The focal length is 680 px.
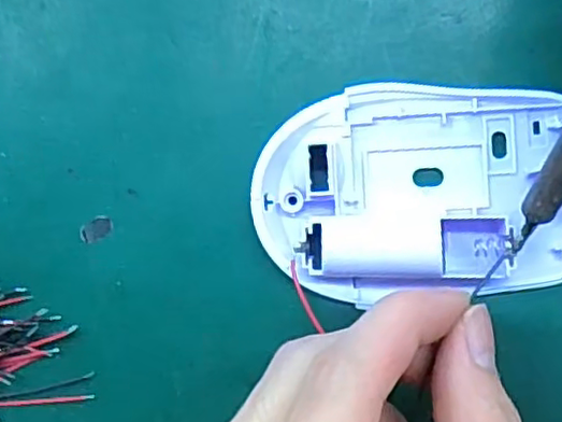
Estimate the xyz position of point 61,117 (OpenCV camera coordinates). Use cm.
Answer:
(-6.6, -2.8, 20.7)

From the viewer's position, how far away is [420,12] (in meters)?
0.196

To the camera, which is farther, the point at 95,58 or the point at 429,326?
the point at 95,58

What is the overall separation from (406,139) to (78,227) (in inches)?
3.96

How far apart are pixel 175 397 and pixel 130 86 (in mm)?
93

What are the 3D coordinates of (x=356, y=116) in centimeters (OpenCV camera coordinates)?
(2.2, -2.7, 19.5)

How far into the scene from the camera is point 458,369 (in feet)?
0.528

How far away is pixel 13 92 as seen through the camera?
208mm

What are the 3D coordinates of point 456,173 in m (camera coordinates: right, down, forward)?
(0.050, -0.011, 0.192)

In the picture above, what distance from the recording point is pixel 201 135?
0.203 m

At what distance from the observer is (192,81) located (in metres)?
0.202

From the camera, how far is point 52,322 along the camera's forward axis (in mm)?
205

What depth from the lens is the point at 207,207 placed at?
0.202 meters

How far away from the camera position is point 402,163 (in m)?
0.195

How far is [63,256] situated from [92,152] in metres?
0.032

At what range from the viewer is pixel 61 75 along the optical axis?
0.206m

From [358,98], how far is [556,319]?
8.5 centimetres

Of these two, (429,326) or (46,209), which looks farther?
(46,209)

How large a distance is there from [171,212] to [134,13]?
6.0 cm

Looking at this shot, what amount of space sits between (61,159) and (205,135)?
0.044m
